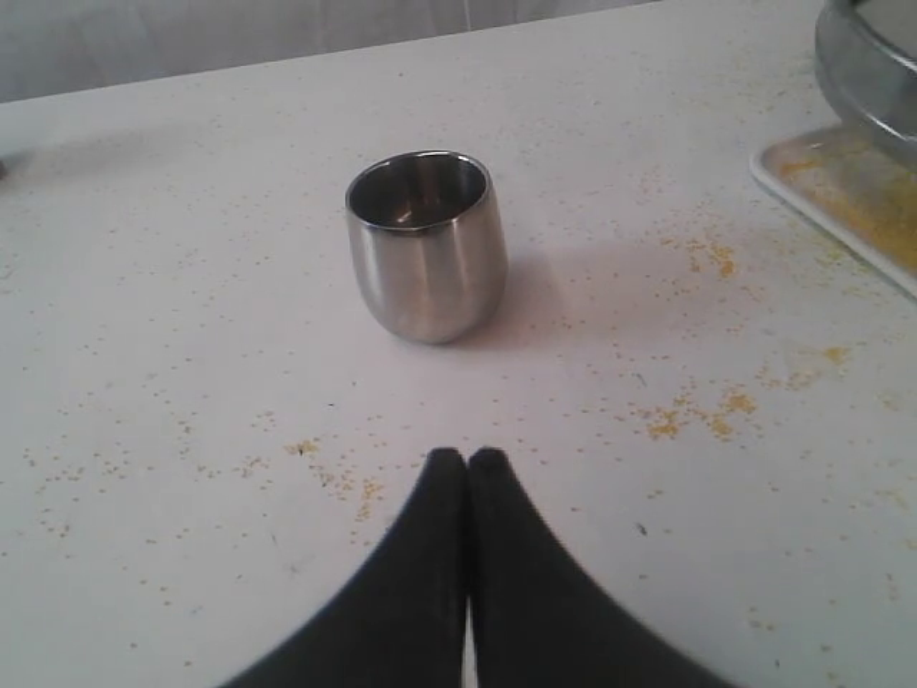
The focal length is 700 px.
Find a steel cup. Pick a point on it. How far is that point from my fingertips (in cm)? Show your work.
Where the fingertips would meet: pixel (465, 500), depth ≈ 12.0 cm
Steel cup: pixel (426, 244), depth ≈ 30.4 cm
Forward = object depth − fingertip depth = 30.4 − 12.0 = 18.4 cm
Right of the fingertips ≈ -1.5 cm
Down from the fingertips ≈ -6.1 cm
Straight-line distance = √(forward² + right² + down²) = √(18.4² + (-1.5)² + (-6.1)²) = 19.4 cm
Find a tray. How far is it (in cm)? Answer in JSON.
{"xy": [846, 194], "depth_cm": 40.2}
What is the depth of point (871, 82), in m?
0.304
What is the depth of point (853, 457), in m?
0.278
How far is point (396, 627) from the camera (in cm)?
6.9
